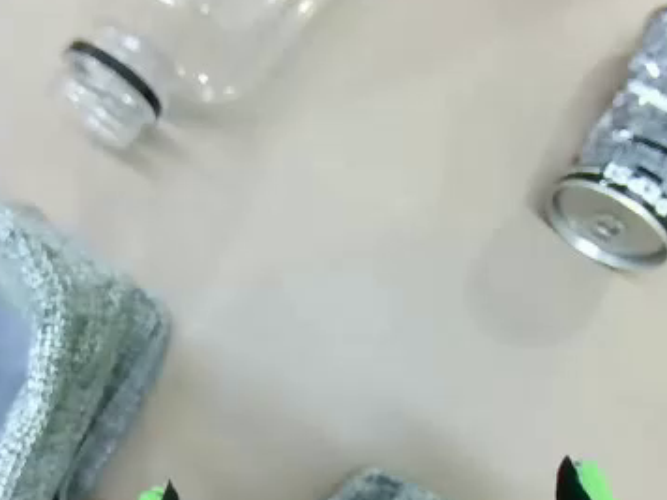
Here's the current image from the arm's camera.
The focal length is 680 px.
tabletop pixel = (362, 283)
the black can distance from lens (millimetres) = 234
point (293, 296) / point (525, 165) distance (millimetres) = 109
